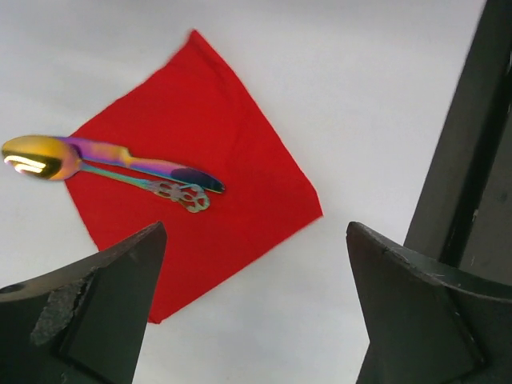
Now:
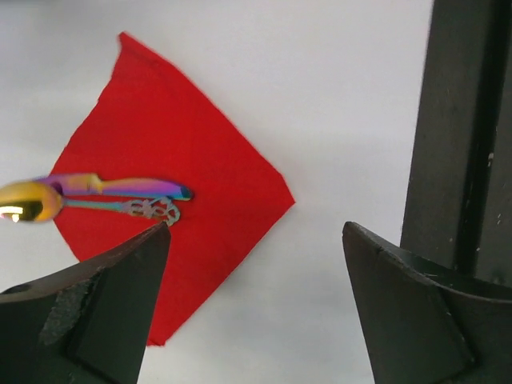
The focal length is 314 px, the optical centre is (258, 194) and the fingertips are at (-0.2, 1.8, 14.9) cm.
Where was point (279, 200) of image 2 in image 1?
[308, 210]
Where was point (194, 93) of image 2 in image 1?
[247, 100]
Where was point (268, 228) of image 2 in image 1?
[292, 233]
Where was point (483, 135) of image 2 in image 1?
[471, 195]
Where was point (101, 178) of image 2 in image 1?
[131, 153]
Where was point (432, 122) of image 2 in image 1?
[436, 175]
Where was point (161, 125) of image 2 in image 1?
[207, 119]
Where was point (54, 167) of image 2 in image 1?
[78, 130]
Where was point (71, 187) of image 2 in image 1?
[94, 154]
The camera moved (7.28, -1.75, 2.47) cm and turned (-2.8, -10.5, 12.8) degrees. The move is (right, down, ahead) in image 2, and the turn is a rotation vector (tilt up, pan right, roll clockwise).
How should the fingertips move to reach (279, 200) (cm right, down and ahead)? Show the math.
Same point in image 1: (308, 210)
Lens distortion: small
With the camera's turn undone = (308, 210) rotated by (2.8, 10.5, -12.8) degrees = (370, 176)
Shift in x = 370 - 279 = 91 px
Pixels from centre = 370 - 258 = 112 px
Depth = (focal length × move right - pixels from centre × move ahead) / shift = (314 × 7.28 - 112 × 2.47) / 91 = (2285.92 - 276.64) / 91 = 2009.28 / 91 = 22.1 cm
Right of the camera = (x - centre x) × depth / focal length = (279 - 258) × 22.1 / 314 = 1.5 cm
Down from the camera = (y - centre y) × depth / focal length = (200 - 194) × 22.1 / 314 = 0.4 cm
Offset = (right, down, depth) - fingertips = (1.5, 0.4, 22.1) - (-0.2, 1.8, 14.9) = (1.7, -1.4, 7.2) cm
Would the fingertips close on that exact spot? no
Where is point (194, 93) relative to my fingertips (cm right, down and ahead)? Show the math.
Same point in image 1: (247, 100)
Lens distortion: small
With the camera's turn undone = (247, 100) rotated by (2.8, 10.5, -12.8) degrees = (282, 81)
Shift in x = 282 - 194 = 88 px
Pixels from centre = 282 - 258 = 24 px
Depth = (focal length × move right - pixels from centre × move ahead) / shift = (314 × 7.28 - 24 × 2.47) / 88 = (2285.92 - 59.28) / 88 = 2226.64 / 88 = 25.3 cm
Right of the camera = (x - centre x) × depth / focal length = (194 - 258) × 25.3 / 314 = -5.2 cm
Down from the camera = (y - centre y) × depth / focal length = (93 - 194) × 25.3 / 314 = -8.1 cm
Offset = (right, down, depth) - fingertips = (-5.2, -8.1, 25.3) - (-0.2, 1.8, 14.9) = (-5.0, -9.9, 10.4) cm
Would the fingertips close on that exact spot? no
